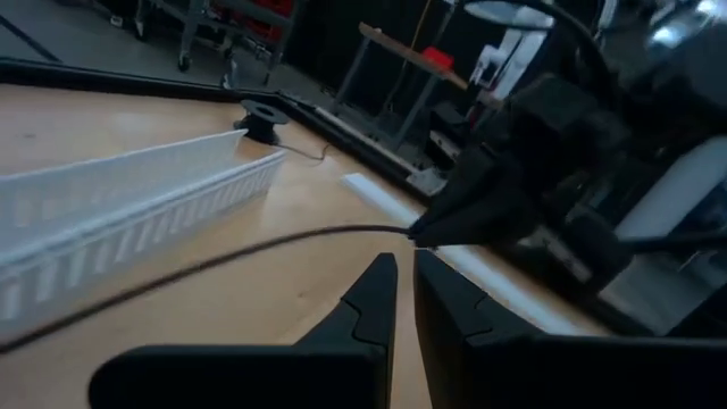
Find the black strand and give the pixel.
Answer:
(227, 258)

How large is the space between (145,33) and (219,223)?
368.3 centimetres

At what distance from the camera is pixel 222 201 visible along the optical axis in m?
0.291

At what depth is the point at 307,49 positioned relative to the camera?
176.48 inches

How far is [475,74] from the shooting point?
2315mm

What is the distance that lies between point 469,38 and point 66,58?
3428 millimetres

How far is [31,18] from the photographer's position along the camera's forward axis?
2.357 metres

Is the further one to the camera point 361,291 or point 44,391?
point 44,391

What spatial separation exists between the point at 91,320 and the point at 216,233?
0.371ft

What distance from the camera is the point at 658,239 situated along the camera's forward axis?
1.531 ft

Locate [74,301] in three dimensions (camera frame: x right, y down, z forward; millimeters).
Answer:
(-152, 49, 190)

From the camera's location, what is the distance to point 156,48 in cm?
303.5

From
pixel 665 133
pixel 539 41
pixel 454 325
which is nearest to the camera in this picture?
pixel 454 325

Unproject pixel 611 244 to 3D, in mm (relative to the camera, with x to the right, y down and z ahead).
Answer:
(160, 24, 238)

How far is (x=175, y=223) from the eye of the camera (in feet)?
0.796

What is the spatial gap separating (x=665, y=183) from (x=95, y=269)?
5129mm

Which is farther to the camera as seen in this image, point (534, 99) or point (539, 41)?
point (539, 41)

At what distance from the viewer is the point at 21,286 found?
0.511 ft
